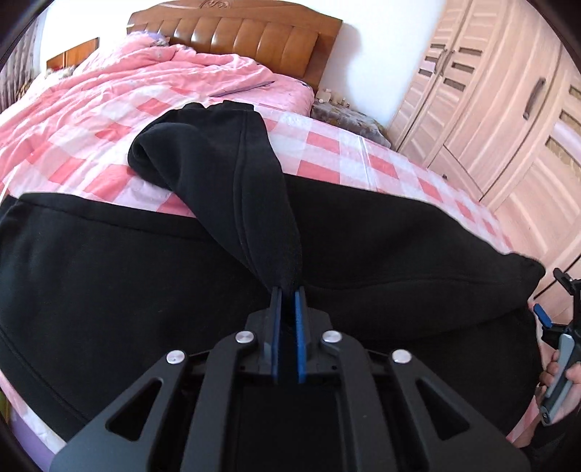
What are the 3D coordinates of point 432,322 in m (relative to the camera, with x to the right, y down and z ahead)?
(0.123, 0.071, 0.156)

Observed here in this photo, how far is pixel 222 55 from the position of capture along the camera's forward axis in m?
0.917

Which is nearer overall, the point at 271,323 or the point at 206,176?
the point at 271,323

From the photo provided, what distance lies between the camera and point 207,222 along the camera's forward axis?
162 mm

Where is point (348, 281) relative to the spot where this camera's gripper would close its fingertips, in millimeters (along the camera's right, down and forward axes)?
(46, -2, 38)

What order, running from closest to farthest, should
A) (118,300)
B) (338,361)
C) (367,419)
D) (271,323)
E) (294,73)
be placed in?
(367,419) → (338,361) → (271,323) → (118,300) → (294,73)

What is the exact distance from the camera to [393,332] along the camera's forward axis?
0.147m

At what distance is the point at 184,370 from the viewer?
2.28 inches

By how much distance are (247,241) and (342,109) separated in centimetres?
150.8

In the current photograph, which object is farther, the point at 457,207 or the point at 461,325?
the point at 457,207

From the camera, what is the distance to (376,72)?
1.176 meters

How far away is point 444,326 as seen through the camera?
15.7cm

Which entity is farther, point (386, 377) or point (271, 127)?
point (271, 127)

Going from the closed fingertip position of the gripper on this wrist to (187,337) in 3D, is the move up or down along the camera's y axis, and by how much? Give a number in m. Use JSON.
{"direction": "down", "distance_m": 0.026}

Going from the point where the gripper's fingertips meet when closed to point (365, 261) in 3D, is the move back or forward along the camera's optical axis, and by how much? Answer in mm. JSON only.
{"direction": "forward", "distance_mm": 48}

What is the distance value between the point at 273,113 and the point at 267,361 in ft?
1.346

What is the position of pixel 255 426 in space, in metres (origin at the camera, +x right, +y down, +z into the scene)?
(-0.020, 0.110, 0.096)

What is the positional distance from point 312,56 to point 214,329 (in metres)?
1.598

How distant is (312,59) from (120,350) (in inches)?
64.34

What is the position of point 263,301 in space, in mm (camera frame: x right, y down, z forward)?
(-18, 43, 150)

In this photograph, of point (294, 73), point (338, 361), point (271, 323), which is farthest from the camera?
point (294, 73)

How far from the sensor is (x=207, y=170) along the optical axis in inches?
6.71

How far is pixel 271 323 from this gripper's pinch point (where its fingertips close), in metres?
0.045

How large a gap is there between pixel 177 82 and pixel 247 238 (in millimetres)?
761

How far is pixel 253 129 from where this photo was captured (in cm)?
26.2

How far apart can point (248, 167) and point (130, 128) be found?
0.268m

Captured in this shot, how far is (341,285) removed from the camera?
0.543 ft
